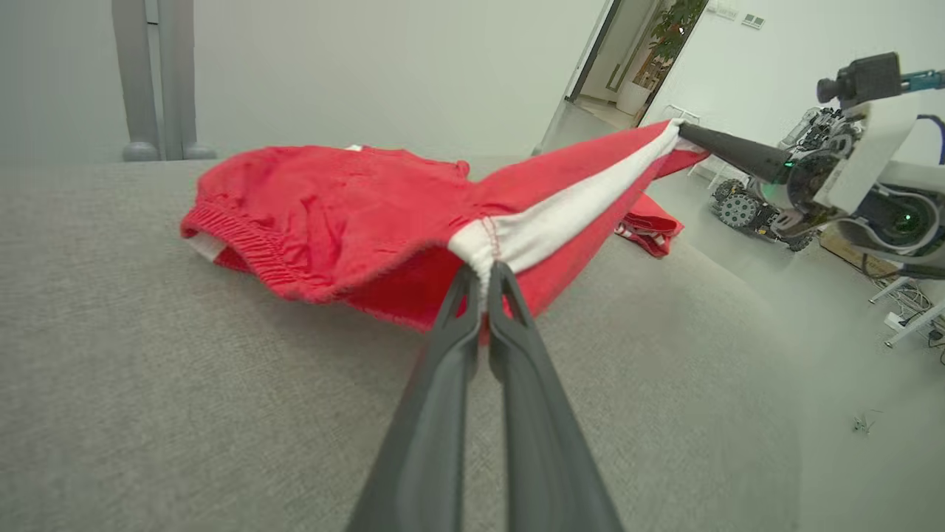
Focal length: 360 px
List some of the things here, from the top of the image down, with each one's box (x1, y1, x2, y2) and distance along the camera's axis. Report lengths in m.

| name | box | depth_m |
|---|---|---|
| green potted plant | [616, 0, 707, 115] | 4.153 |
| black wheeled robot | [711, 179, 813, 252] | 2.194 |
| folded red cloth | [614, 194, 684, 257] | 0.427 |

